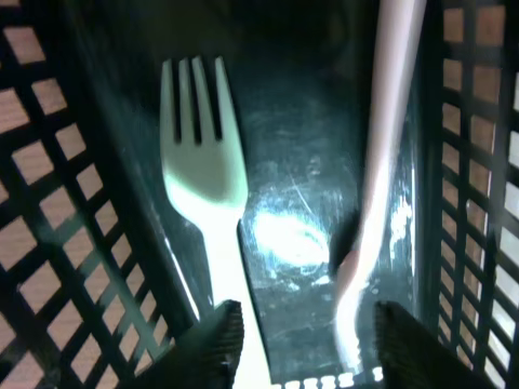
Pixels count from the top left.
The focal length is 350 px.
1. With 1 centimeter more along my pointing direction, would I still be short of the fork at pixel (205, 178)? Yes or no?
Yes
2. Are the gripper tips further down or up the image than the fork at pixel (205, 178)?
Down
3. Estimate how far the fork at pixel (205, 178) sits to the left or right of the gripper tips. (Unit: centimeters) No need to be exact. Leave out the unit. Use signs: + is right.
-3
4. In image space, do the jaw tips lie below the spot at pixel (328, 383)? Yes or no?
No
